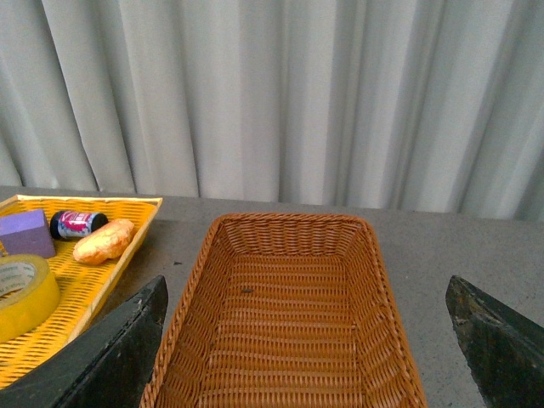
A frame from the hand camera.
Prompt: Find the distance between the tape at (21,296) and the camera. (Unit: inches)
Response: about 16.0 inches

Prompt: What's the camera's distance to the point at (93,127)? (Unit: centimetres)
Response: about 64.1 centimetres

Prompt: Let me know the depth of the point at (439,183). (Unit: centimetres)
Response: about 65.4 centimetres

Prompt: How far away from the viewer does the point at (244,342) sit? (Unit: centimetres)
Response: about 39.6 centimetres

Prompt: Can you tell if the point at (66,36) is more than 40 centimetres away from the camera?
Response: yes

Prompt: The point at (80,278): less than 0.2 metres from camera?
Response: no

